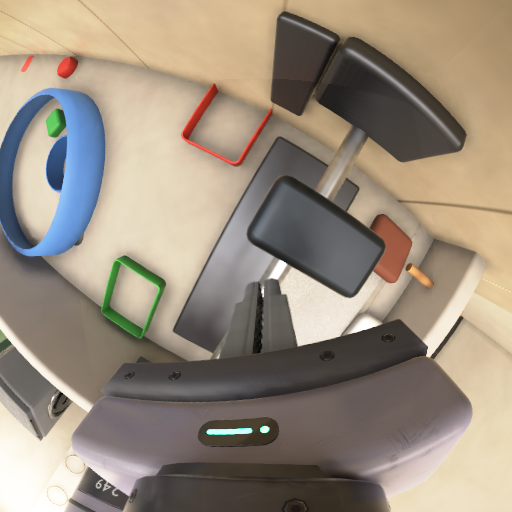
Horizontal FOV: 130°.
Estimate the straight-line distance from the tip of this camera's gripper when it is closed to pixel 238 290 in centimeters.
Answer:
17.7

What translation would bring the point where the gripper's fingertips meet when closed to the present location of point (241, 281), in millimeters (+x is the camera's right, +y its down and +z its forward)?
(-30, 9, 168)

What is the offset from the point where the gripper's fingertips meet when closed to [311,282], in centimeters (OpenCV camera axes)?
(7.6, 0.9, 14.7)

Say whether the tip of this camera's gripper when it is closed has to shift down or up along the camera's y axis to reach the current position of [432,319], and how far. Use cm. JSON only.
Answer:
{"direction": "down", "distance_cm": 7.0}

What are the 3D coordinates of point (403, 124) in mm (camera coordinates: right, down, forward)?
(108, -96, 121)

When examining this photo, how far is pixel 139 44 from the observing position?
0.186 m

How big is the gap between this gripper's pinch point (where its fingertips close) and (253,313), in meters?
0.057

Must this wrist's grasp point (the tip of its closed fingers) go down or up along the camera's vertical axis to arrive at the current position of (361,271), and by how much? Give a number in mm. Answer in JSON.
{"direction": "up", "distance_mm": 21}

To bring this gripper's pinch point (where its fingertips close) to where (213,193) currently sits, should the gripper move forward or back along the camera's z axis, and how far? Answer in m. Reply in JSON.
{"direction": "forward", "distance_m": 0.149}

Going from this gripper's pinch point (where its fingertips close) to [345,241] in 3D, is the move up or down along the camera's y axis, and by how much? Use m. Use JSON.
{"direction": "up", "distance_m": 0.040}

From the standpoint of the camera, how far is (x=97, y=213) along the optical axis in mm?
342

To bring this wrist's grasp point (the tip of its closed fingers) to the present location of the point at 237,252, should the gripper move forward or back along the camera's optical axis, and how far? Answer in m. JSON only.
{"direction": "forward", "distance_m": 0.157}

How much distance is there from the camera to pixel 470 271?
0.239 meters

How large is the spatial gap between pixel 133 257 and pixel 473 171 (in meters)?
0.475

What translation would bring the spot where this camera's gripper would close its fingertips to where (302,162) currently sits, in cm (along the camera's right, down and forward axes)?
(6.0, -16.7, 12.2)

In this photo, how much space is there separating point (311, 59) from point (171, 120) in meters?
0.266

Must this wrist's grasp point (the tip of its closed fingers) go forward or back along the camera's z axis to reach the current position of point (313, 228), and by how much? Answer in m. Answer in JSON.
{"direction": "back", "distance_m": 0.050}

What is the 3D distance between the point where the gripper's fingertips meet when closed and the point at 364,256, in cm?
8.5

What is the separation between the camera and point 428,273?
12.92 inches

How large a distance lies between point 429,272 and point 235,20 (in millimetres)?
453
